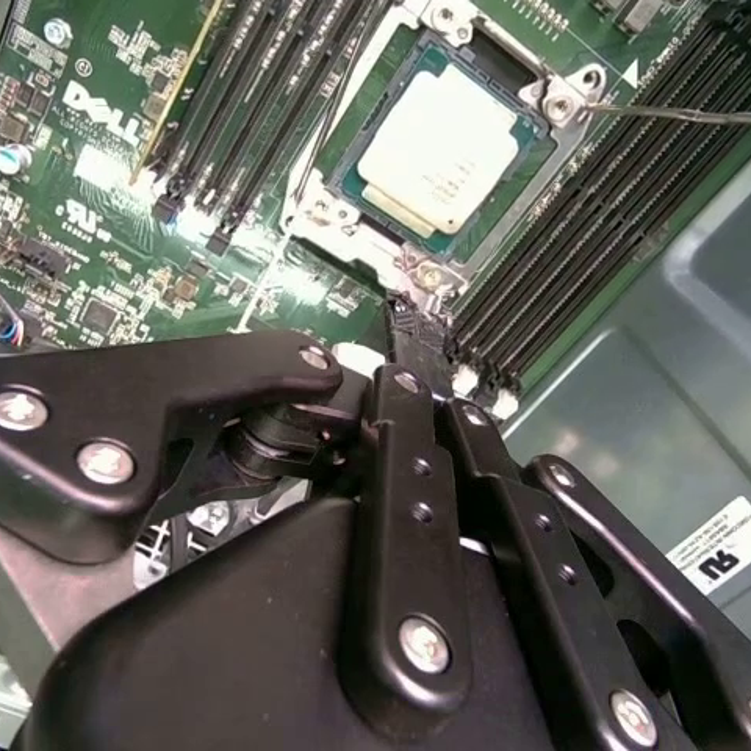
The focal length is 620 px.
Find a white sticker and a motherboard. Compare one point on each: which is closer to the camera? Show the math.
White sticker: at (736, 538), depth ≈ 15.1 cm
Motherboard: at (499, 102), depth ≈ 19.6 cm
Depths: 15.1 < 19.6
Closer: white sticker
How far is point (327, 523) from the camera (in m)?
0.085
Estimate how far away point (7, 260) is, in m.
0.229
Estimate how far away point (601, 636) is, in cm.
7.8
